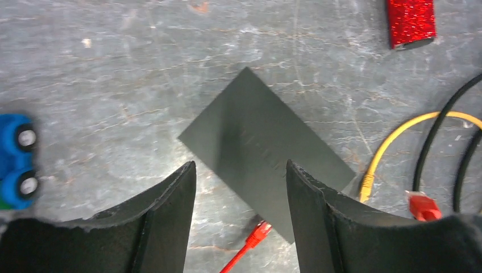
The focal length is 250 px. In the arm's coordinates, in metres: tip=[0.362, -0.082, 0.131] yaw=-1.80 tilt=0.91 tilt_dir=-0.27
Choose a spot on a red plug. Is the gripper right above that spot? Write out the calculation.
Red plug: pixel (424, 207)
Spot straight below the gripper: (237, 158)
Offset right in the image ≈ 0.108 m
Offset up in the image ≈ -0.024 m
Image right, in the arm's axes = (cos(yaw), sin(yaw)) = (cos(-1.80), sin(-1.80)) = (-0.227, -0.974)
Image up, in the arm's axes = (-sin(yaw), cos(yaw)) = (0.974, -0.227)
Move = offset right × image right + offset up × image up = 0.108 × (-0.227, -0.974) + (-0.024) × (0.974, -0.227) = (-0.048, -0.100) m
New position = tip + move = (0.362, -0.082) + (-0.048, -0.100) = (0.314, -0.182) m
Distance to move = √((-0.048)² + (-0.100)²) = 0.111 m
Lined up (within 0.02 m)? 0.111 ≥ 0.02, so no
